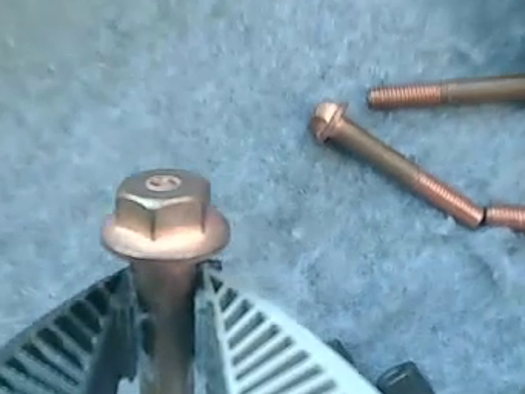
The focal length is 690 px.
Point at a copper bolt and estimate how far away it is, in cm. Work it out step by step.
Position in the image: (331, 123)
Opposite edges: (315, 113), (484, 211)
Size in pixels = √((484 − 315)² + (211 − 113)²) = 195 px
Actual size ≈ 7.4 cm
Distance = focal length × actual size ÷ size in pixels = 690 × 7.4 ÷ 195 = 26.2 cm
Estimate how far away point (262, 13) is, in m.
0.29
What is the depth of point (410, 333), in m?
0.27
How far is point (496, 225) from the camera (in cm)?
26.5
